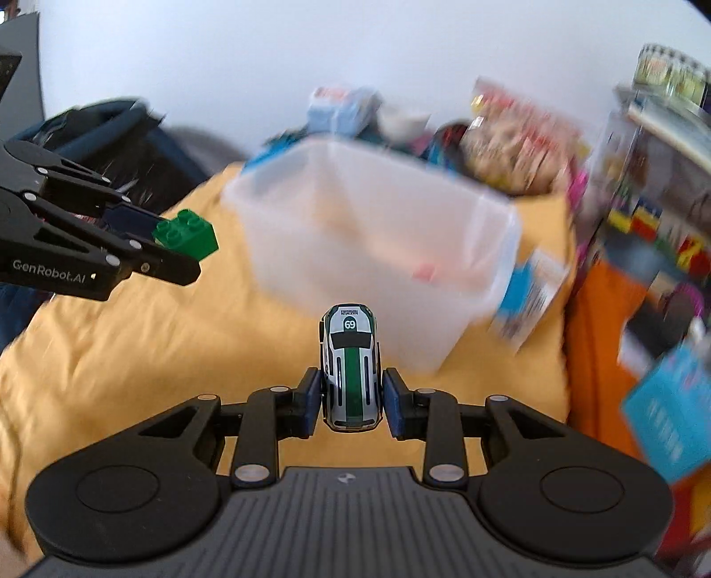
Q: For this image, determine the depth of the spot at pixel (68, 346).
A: 28.3 cm.
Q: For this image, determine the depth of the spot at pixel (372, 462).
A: 26.2 cm.
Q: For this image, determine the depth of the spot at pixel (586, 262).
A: 56.0 cm.
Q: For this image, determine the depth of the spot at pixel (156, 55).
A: 76.7 cm.
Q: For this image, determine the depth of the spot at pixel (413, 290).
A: 25.6 cm.
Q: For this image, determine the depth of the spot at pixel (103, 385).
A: 26.9 cm.
